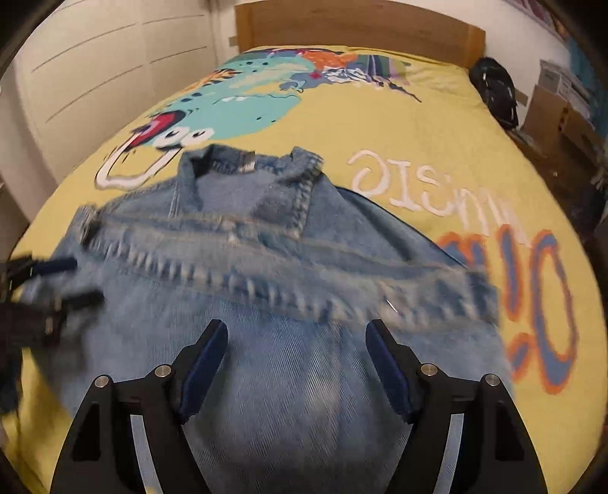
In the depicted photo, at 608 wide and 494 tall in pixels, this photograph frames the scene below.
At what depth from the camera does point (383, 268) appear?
178 millimetres

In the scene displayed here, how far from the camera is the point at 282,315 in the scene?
159 millimetres

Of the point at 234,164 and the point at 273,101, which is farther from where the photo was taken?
the point at 273,101

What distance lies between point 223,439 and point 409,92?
923 millimetres

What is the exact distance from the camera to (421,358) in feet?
0.42

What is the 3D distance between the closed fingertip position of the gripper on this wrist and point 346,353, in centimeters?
4.0

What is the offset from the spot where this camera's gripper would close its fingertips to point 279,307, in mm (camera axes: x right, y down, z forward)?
(-16, -2, 33)

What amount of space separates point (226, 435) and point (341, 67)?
115.7cm

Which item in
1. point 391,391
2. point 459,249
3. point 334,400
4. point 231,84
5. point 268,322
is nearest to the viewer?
point 391,391

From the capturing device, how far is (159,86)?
0.90 meters

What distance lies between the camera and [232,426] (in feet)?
0.35

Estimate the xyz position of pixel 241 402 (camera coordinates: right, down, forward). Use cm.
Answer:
(-3.5, 8.6, 11.8)

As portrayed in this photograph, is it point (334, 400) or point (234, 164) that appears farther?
point (234, 164)

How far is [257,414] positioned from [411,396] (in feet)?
0.30

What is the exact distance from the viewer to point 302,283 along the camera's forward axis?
0.17 metres

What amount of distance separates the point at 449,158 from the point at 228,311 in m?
0.39

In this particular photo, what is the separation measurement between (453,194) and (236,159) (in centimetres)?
28.0

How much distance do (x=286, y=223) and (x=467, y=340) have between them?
0.17 metres

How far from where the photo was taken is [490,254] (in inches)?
7.51

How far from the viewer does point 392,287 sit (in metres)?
0.17

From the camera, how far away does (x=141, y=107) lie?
0.87 meters

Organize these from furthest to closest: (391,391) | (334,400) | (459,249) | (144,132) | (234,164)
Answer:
(144,132) > (234,164) > (459,249) > (334,400) > (391,391)

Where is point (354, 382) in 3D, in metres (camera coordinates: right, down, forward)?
(0.033, 0.077, 0.129)

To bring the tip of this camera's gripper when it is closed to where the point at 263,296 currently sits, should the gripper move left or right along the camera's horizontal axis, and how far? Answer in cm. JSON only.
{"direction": "left", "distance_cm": 2.8}

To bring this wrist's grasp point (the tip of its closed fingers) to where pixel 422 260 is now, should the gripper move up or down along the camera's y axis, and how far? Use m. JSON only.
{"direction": "up", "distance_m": 0.035}

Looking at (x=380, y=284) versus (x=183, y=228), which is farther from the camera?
(x=183, y=228)

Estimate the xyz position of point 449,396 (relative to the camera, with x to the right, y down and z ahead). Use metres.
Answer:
(0.050, 0.046, 0.057)
